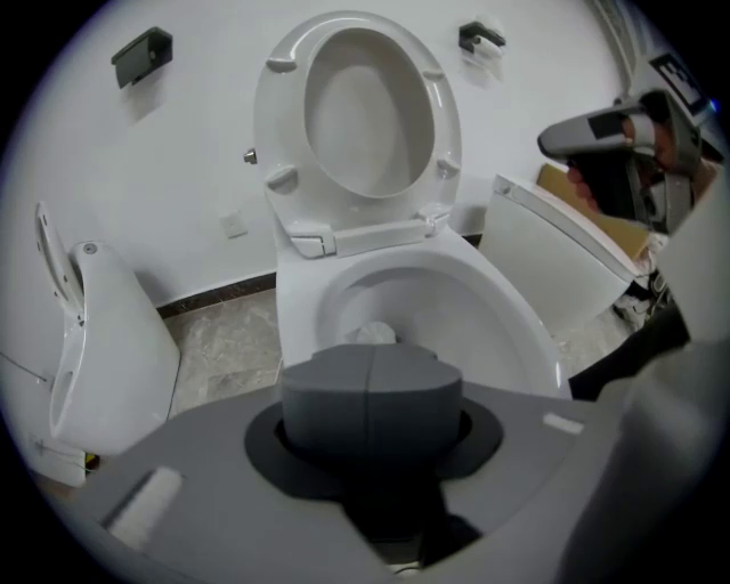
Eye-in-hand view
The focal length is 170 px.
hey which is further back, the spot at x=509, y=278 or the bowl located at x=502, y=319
the spot at x=509, y=278
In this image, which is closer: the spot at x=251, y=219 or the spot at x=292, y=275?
the spot at x=292, y=275
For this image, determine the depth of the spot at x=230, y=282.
26.9 in
